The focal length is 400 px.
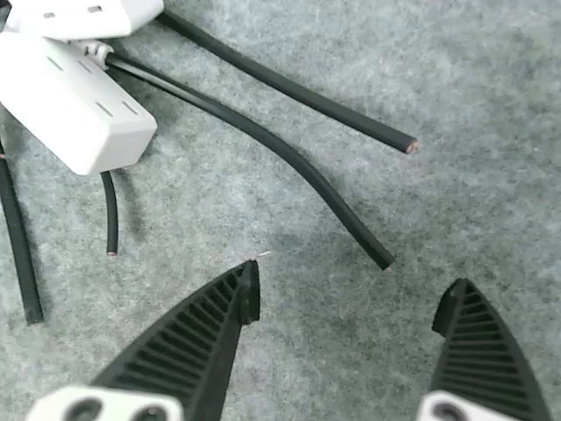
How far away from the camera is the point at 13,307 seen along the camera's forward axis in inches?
6.09

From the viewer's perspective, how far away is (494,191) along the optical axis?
0.140 m

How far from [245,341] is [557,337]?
0.106 m

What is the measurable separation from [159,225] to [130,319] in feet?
0.120

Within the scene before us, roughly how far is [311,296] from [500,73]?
105 mm

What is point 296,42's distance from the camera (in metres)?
0.154

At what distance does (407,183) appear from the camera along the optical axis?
14.4 centimetres

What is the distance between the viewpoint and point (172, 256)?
151mm

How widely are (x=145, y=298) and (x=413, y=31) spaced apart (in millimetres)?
142

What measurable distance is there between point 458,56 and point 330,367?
121mm

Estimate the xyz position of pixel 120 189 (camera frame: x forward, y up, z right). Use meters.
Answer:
(0.157, 0.006, -0.062)

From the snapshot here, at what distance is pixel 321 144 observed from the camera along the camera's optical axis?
15.0 centimetres

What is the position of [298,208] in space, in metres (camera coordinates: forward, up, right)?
(0.148, -0.001, 0.008)

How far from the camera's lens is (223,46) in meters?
0.156

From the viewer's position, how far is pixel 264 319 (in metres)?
0.145

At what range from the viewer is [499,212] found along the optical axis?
140 millimetres

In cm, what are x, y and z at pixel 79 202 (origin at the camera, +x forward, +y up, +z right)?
(15.8, 0.2, -7.8)
